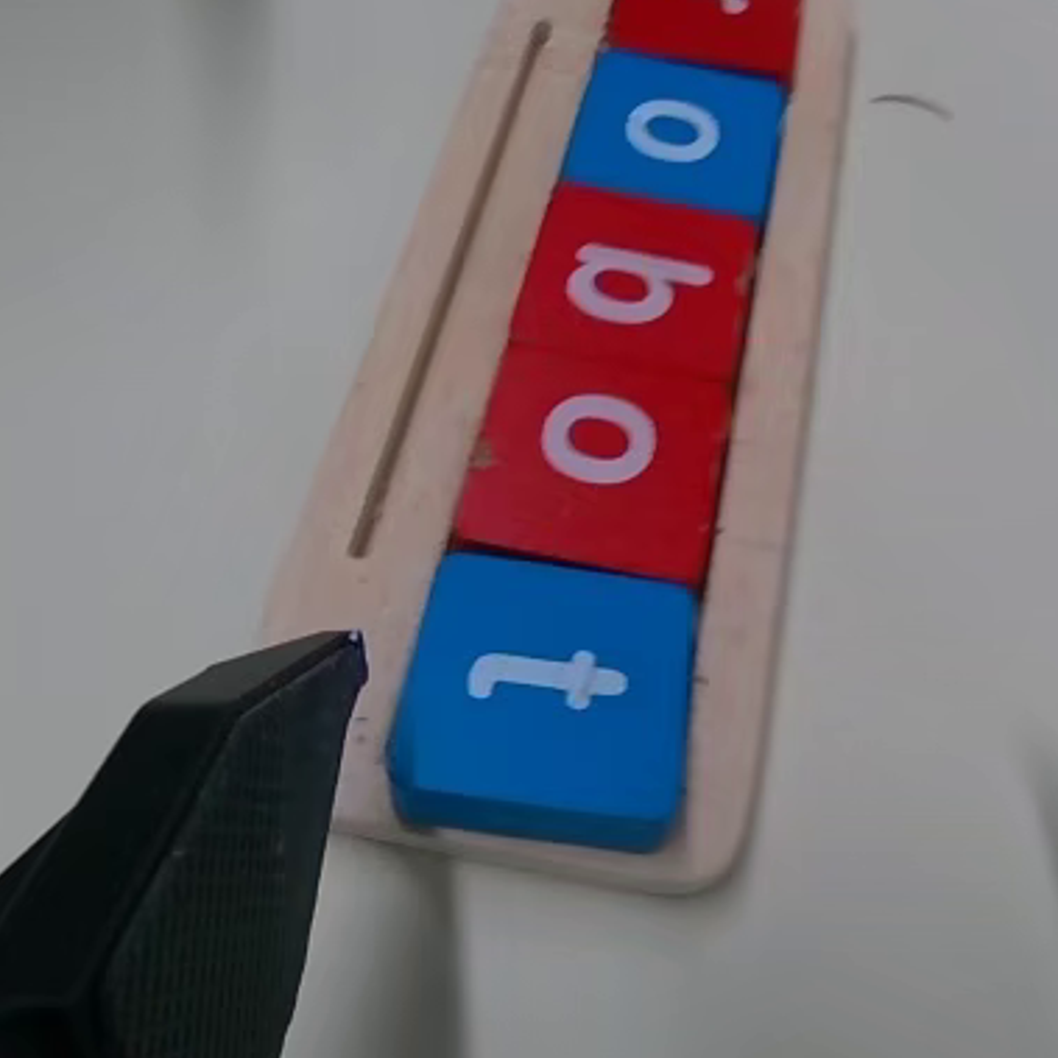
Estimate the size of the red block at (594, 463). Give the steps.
Real size ≈ 3.0 cm
Edges: (478, 442), (714, 486)
Apparent size = sqrt((714 - 478)^2 + (486 - 442)^2) = 240 px
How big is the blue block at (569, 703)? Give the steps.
Real size ≈ 3.2 cm
Edges: (404, 684), (687, 718)
Apparent size = sqrt((687 - 404)^2 + (718 - 684)^2) = 285 px
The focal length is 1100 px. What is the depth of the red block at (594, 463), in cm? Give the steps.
Depth = focal length * real size / apparent size = 1100 * 3.0 / 240 = 13.8 cm
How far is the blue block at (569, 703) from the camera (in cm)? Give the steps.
Depth = focal length * real size / apparent size = 1100 * 3.2 / 285 = 12.4 cm
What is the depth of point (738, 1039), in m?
0.12
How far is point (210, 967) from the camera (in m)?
0.07
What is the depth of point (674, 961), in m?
0.12
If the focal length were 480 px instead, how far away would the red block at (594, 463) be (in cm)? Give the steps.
Depth = focal length * real size / apparent size = 480 * 3.0 / 240 = 6.0 cm
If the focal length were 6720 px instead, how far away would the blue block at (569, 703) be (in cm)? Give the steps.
Depth = focal length * real size / apparent size = 6720 * 3.2 / 285 = 75.5 cm
